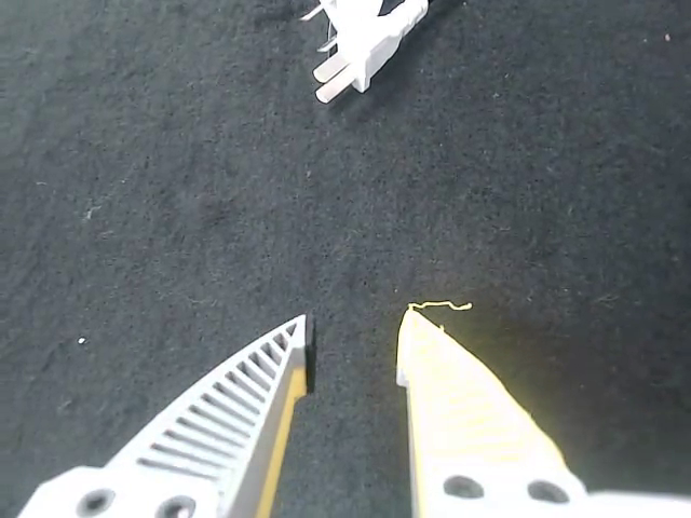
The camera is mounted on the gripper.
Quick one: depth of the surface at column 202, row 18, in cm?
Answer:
Depth: 21 centimeters.
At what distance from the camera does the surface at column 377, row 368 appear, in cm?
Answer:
15 centimeters from the camera.
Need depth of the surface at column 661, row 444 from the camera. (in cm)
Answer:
Approximately 13 centimeters.
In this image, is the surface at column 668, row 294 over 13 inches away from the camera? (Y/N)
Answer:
N
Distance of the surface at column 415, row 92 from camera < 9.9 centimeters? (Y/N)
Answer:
N
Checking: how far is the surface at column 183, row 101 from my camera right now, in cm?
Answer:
It's about 20 centimeters away.
